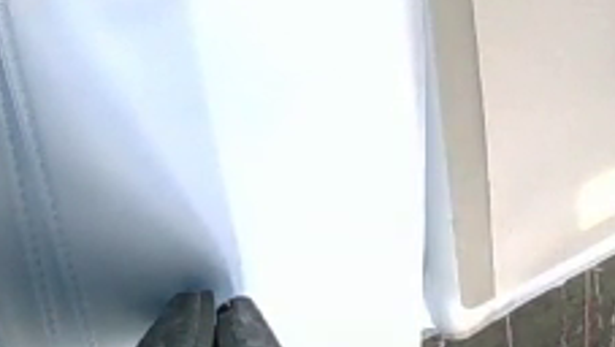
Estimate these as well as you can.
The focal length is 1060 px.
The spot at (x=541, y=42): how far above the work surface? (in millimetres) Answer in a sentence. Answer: Its height is 15 mm.
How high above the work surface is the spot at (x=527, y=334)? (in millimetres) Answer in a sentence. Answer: It's 0 mm up.
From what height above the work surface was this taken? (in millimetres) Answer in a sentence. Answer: It's 106 mm up.
